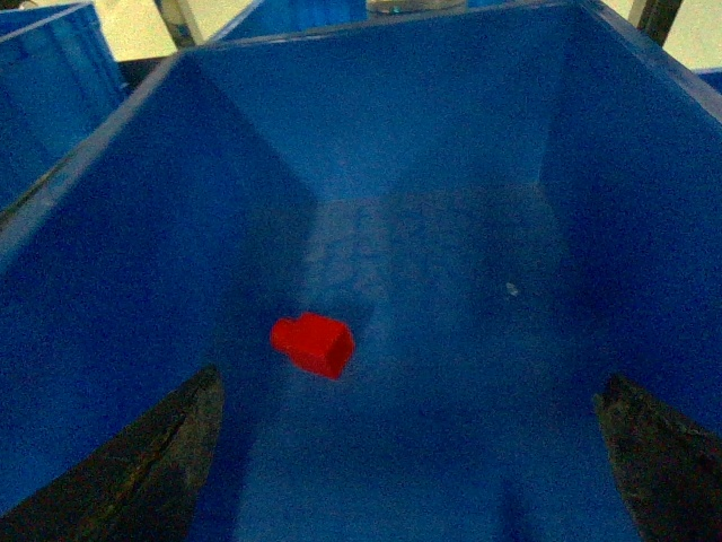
<question>On which side, left or right, of the fingers is the small red plastic block?</question>
<answer>left</answer>
<question>The small red plastic block: how far in front of the fingers, along the direction the hand points?</question>
<answer>0.176 m</answer>
